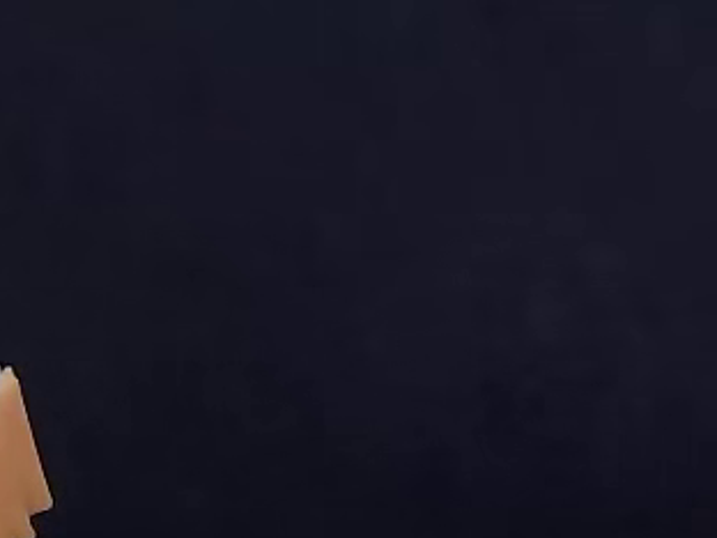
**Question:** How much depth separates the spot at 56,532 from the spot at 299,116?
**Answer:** Approximately 71mm.

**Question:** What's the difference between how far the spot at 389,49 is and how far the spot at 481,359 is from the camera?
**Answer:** Approximately 52mm.

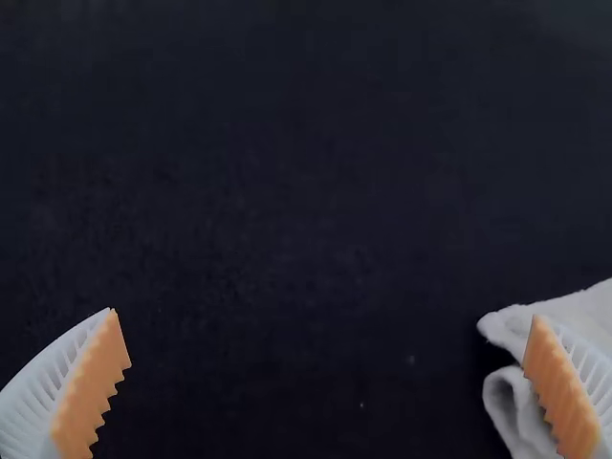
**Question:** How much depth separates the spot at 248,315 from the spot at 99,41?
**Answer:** Approximately 70mm.

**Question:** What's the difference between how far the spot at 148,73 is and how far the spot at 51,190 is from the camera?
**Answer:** Approximately 60mm.

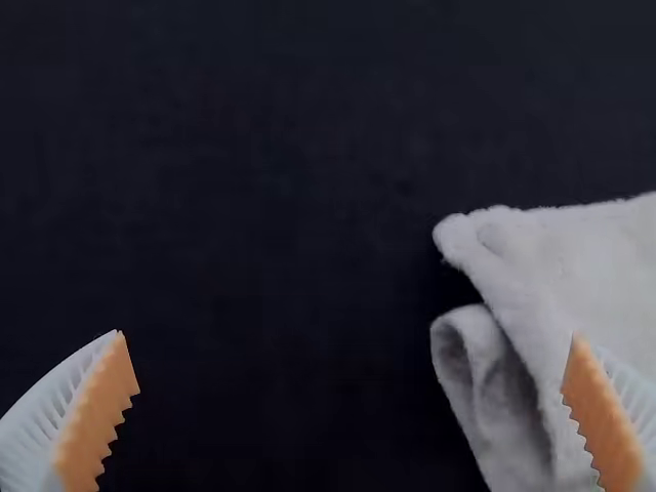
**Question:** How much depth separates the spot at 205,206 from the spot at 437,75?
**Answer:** Approximately 40mm.

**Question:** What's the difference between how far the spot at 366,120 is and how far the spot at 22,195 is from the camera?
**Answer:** Approximately 37mm.

